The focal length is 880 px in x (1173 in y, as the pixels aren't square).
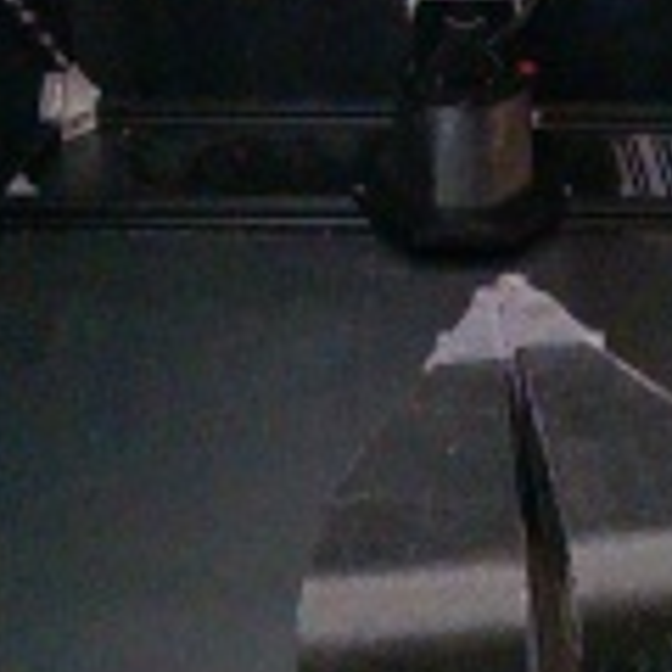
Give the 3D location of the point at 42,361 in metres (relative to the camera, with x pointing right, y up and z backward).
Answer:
(-0.213, -0.011, -0.694)

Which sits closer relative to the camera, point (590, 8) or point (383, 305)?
point (383, 305)

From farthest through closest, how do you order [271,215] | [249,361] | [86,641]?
[271,215]
[249,361]
[86,641]

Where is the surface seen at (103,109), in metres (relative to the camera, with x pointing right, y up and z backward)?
(-0.242, 0.181, -0.959)

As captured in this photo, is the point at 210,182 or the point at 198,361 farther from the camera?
the point at 210,182

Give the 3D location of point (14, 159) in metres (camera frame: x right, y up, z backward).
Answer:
(-0.303, 0.128, -0.882)

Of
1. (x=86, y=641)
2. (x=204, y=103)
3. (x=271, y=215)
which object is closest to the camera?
(x=86, y=641)

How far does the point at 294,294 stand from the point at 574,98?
37.9cm

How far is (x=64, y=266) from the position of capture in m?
0.778

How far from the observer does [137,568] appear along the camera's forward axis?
55.6cm

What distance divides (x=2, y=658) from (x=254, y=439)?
17.4 centimetres

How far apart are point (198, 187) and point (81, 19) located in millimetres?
209

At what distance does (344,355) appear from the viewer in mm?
669

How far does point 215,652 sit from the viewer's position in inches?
20.11

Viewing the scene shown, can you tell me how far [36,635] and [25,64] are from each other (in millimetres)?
501

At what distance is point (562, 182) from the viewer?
774 millimetres

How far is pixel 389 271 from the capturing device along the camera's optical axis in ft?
2.414

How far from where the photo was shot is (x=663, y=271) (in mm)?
708

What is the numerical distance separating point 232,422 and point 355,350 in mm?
102

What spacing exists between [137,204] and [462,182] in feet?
0.962

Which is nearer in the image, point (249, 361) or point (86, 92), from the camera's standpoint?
point (249, 361)

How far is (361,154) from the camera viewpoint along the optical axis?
87.3 cm

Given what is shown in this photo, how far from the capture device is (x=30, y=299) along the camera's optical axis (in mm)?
748
